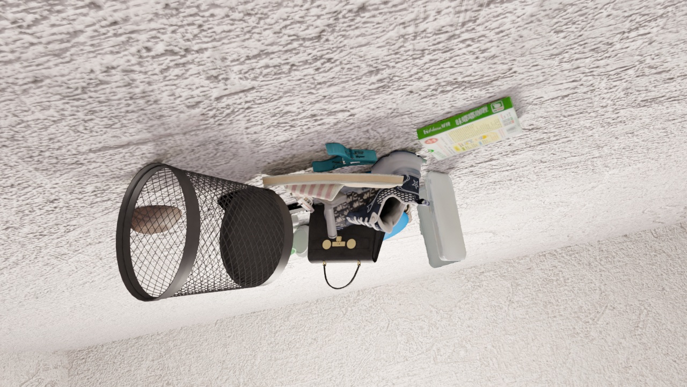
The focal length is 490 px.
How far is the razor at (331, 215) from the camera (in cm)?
102.8
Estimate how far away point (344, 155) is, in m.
0.879
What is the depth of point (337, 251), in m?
1.096
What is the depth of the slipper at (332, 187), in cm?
91.6
